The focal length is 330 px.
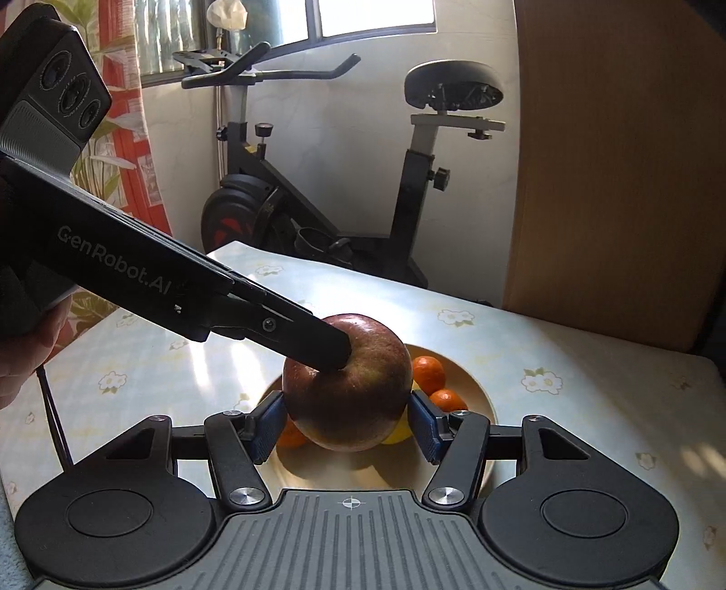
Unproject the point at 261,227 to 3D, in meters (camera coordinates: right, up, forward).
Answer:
(-0.266, 0.276, 0.987)

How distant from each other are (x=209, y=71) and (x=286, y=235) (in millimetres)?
582

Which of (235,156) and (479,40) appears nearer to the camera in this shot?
(479,40)

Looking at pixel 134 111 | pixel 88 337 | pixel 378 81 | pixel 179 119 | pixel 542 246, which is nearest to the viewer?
pixel 542 246

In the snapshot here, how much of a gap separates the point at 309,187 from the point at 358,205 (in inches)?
8.52

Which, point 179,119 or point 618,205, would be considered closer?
point 618,205

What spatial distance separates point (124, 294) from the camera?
76mm

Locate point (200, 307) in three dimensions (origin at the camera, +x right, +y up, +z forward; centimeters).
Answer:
(-4.2, 0.3, 9.1)

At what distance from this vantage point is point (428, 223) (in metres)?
1.072

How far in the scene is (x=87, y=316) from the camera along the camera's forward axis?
0.693 meters

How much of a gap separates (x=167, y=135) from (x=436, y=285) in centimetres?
117.6

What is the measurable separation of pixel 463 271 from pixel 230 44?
141.8 cm

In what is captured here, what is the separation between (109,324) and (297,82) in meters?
1.026

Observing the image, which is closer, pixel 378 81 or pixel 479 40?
pixel 479 40

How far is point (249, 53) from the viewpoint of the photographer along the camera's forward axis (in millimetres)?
521

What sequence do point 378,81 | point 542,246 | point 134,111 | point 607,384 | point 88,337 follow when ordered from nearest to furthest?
point 607,384 → point 542,246 → point 88,337 → point 134,111 → point 378,81

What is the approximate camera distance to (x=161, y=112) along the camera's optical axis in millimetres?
968

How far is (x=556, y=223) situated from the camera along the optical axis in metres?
0.341

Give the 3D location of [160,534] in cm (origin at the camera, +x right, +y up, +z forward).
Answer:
(-3.2, -3.7, 4.3)

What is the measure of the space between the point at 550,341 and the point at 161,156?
1340 millimetres

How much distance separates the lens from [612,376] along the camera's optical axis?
28.6 cm

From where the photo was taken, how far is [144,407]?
1.031 ft

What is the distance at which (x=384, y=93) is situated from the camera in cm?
88.6
